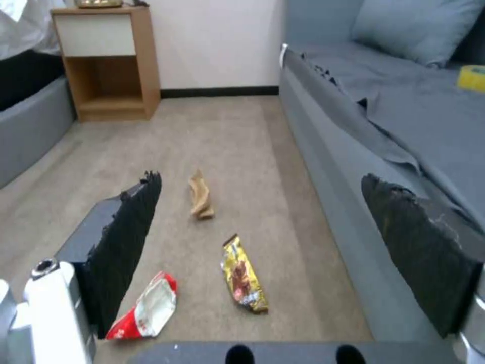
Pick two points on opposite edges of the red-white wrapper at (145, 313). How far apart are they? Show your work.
Actual size: about 7.6 cm
Edge pixels: (135, 304), (161, 327)
Apparent size = sqrt((161 - 135)^2 + (327 - 304)^2) = 35 px
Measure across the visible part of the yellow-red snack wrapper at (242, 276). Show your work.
Actual size: about 7.1 cm
Edge pixels: (227, 283), (253, 272)
Apparent size = sqrt((253 - 227)^2 + (283 - 272)^2) = 28 px
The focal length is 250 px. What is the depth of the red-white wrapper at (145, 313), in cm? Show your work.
Depth = focal length * actual size / apparent size = 250 * 7.6 / 35 = 54.3 cm
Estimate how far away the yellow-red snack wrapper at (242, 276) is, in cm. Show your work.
Depth = focal length * actual size / apparent size = 250 * 7.1 / 28 = 63.4 cm
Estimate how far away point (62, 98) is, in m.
1.291
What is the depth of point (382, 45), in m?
1.128
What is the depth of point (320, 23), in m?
1.415
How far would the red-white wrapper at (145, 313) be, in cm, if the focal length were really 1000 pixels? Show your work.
Depth = focal length * actual size / apparent size = 1000 * 7.6 / 35 = 217.1 cm
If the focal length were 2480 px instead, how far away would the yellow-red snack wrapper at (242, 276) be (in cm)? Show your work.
Depth = focal length * actual size / apparent size = 2480 * 7.1 / 28 = 628.9 cm
